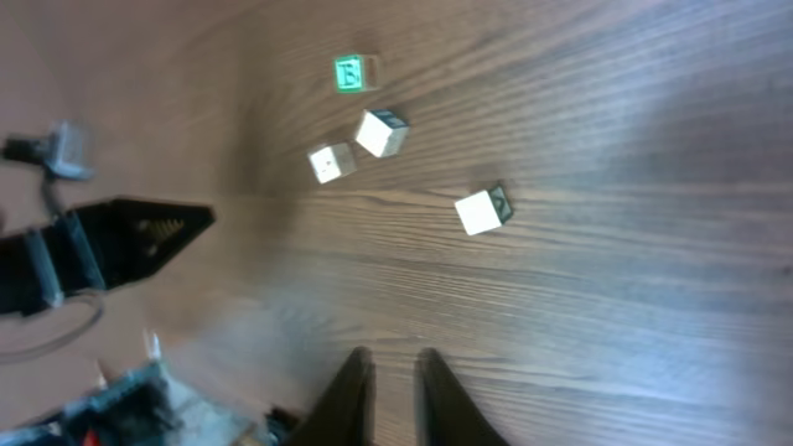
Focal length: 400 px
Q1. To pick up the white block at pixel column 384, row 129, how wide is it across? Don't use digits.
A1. four centimetres

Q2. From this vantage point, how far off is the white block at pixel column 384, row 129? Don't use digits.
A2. thirty-five centimetres

